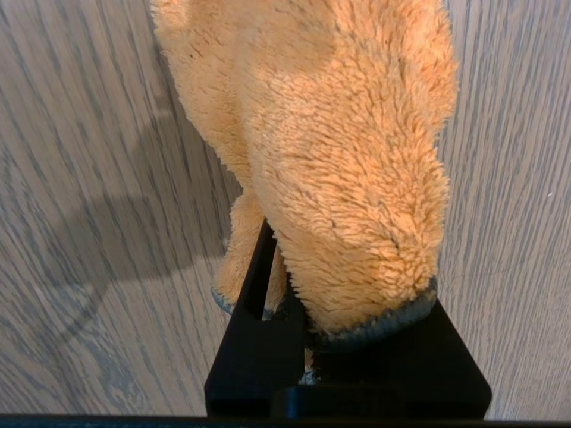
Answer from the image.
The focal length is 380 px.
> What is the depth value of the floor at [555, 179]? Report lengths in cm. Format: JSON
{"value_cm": 20.0}
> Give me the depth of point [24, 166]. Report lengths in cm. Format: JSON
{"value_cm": 15.8}
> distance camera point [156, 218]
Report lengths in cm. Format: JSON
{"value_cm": 17.8}
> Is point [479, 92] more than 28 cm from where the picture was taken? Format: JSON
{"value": false}
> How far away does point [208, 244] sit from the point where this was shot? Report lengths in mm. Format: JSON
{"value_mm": 188}
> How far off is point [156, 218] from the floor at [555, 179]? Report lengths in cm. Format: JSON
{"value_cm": 20.5}
